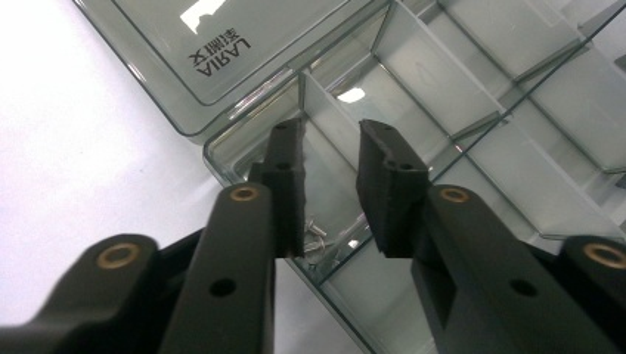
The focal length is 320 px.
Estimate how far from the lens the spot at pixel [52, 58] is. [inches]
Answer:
6.2 inches.
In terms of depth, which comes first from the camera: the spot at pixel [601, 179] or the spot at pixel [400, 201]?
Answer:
The spot at pixel [400, 201].
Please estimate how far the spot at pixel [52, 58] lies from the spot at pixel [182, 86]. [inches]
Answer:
3.0 inches.
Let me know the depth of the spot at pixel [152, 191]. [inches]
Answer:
5.9 inches.
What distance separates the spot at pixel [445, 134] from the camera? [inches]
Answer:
6.4 inches.
